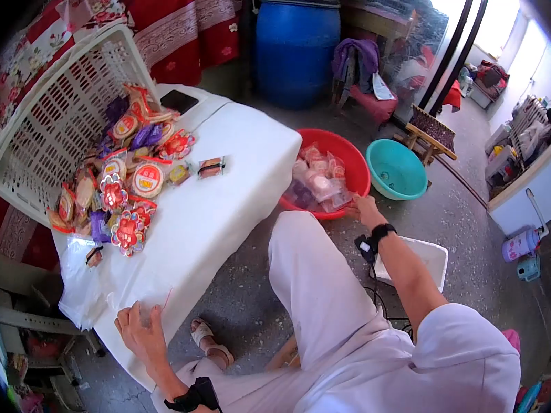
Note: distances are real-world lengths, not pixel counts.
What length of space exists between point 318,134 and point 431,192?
2.524 ft

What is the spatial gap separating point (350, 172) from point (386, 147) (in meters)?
0.29

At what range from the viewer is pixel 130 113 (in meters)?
0.48

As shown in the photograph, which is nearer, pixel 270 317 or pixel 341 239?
pixel 270 317

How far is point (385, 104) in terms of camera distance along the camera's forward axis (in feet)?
3.20

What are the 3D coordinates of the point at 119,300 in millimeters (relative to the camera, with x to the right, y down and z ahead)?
(-324, 188, 317)

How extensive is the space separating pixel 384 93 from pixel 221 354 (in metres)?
1.48

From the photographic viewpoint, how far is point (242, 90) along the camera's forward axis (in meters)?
1.29

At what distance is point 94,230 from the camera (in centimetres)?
36.1

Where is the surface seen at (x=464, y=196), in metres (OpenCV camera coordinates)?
(1.268, -0.095, 0.999)

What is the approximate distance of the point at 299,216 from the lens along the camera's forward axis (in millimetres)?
458

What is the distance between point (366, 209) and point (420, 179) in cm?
76.0

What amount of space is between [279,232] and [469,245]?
1.20 meters

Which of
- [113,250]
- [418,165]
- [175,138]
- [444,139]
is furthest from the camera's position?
[418,165]

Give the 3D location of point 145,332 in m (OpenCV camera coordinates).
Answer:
(-0.222, 0.208, 0.262)

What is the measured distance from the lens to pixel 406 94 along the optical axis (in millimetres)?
1039

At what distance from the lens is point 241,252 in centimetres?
86.4

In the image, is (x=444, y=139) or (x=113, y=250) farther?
(x=444, y=139)

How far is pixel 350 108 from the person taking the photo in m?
1.11

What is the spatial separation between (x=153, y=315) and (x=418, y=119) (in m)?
1.31

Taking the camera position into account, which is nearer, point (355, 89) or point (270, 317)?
point (270, 317)

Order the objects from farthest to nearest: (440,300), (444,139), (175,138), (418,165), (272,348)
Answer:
(418,165)
(444,139)
(272,348)
(175,138)
(440,300)

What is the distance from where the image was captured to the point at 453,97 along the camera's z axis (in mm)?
974
